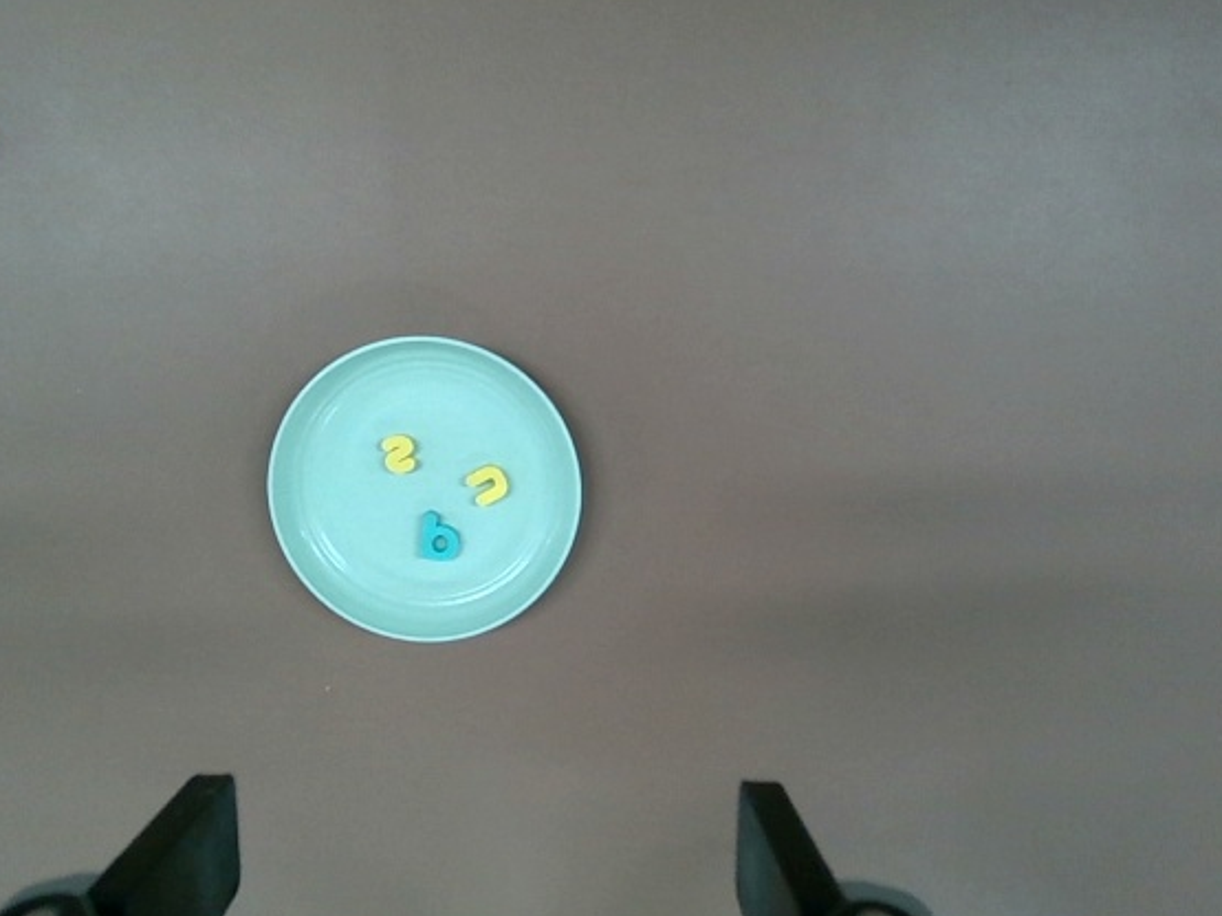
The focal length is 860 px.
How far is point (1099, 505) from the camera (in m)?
0.564
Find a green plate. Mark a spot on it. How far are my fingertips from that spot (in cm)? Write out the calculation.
Where the fingertips would meet: at (495, 800), depth ≈ 16.4 cm
Green plate: at (342, 558), depth ≈ 56.6 cm
Ahead = object depth - fingertip depth = 56.6 - 16.4 = 40.2 cm
Right of the fingertips ≈ -12.8 cm
Down from the fingertips ≈ -1.5 cm
Total distance = √(ahead² + right² + down²) = √(40.2² + (-12.8)² + (-1.5)²) = 42.2 cm
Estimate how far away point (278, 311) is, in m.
0.542
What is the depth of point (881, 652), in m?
0.587
